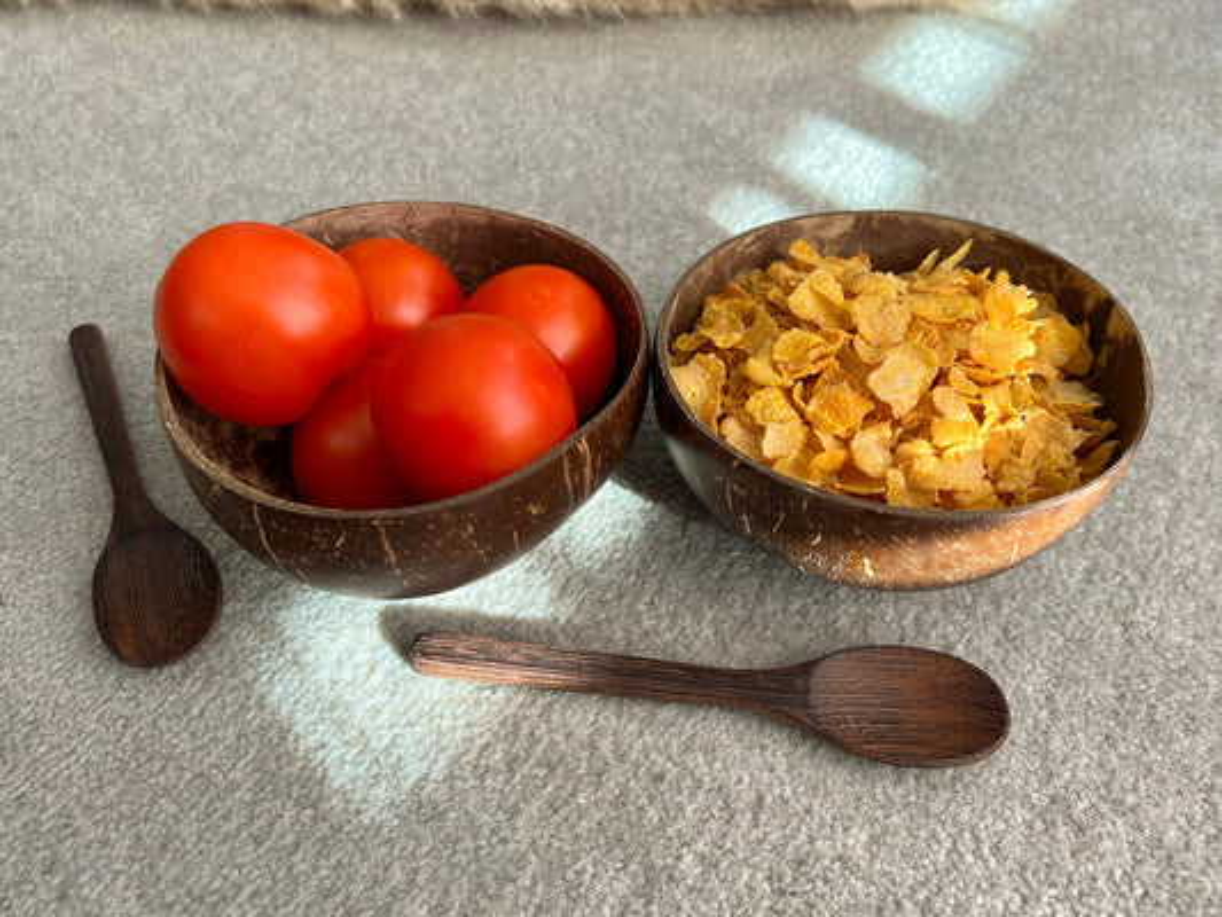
The longest measurement of the dark wooden spoon at x=799, y=698 is around sixteen centimetres.
Width-wise, the coconut shell bowl at x=879, y=523 comes in at thirteen centimetres.
The real-world width of the red tomato at x=260, y=322 is close to six centimetres.
The bowl of cereal at x=897, y=395 is roughly fourteen centimetres across.
